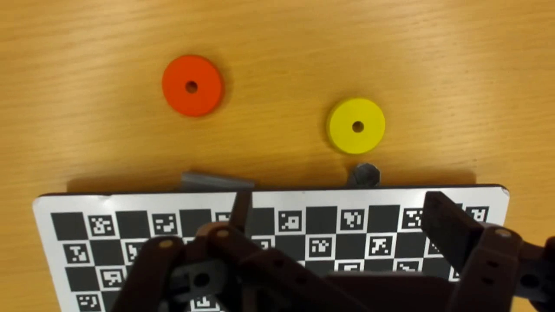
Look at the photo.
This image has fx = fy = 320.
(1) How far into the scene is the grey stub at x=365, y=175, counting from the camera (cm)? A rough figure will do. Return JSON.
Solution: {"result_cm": 21}
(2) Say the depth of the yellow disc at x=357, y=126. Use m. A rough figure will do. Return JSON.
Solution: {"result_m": 0.21}
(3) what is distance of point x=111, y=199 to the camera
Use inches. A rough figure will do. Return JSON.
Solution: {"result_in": 8}
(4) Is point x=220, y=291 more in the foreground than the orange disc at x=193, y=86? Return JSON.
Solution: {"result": true}
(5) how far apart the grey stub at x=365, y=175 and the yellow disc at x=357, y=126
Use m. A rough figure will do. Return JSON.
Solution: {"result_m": 0.03}
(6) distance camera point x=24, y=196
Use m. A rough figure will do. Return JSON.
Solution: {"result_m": 0.22}
